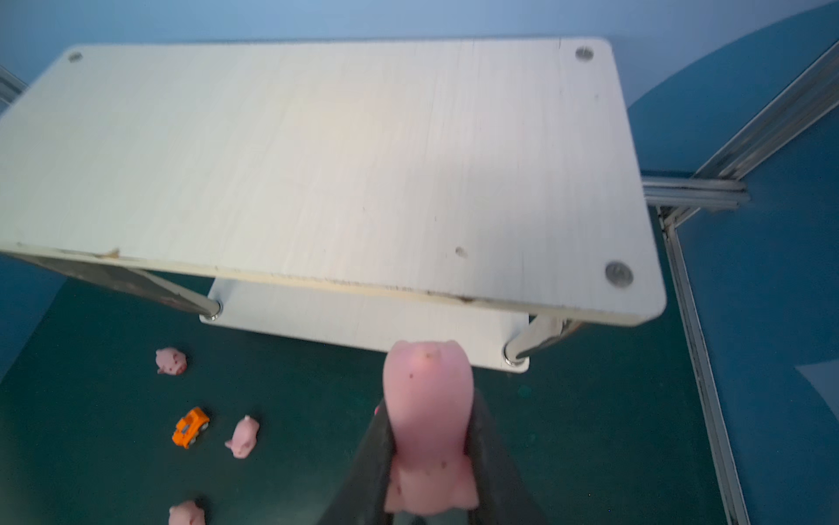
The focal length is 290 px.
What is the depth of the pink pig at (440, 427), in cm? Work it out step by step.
Physical size: about 2.0 cm
Edges: (392, 428), (467, 427)
Size in the image = sqrt((467 - 392)^2 + (428 - 427)^2) = 75 px
Depth = focal length * physical size / size in the image = 290 * 2.0 / 75 = 7.7 cm
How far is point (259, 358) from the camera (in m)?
0.494
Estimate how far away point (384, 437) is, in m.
0.075
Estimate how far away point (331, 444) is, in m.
0.431
